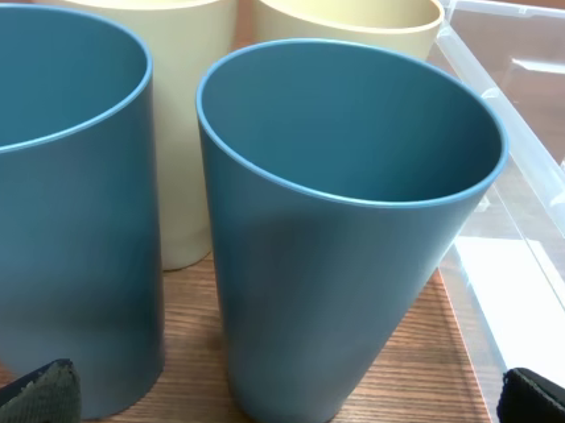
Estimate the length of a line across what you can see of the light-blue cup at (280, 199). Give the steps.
Real size ≈ 7.5 cm
Edge pixels: (203, 148), (418, 292)
Size in pixels = √((418 - 203)² + (292 - 148)²) = 259 px
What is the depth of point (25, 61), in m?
0.155
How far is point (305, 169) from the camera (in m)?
0.185
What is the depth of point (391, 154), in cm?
17.3
